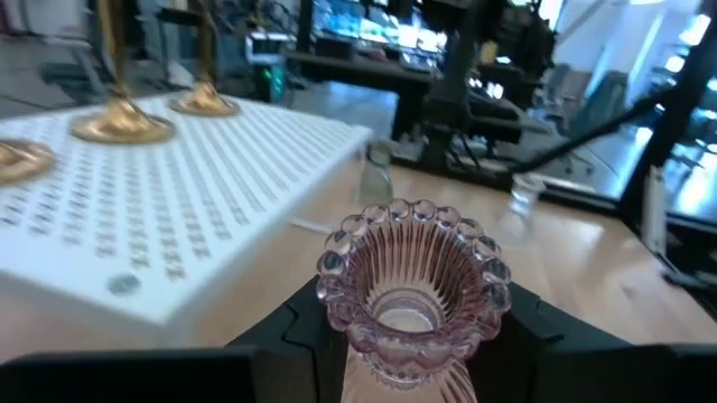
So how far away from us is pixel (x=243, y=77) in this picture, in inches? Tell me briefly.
Estimated at 177.3 inches.
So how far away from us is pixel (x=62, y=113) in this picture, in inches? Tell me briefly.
Estimated at 11.3 inches.
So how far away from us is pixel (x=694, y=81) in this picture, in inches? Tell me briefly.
Estimated at 21.8 inches.
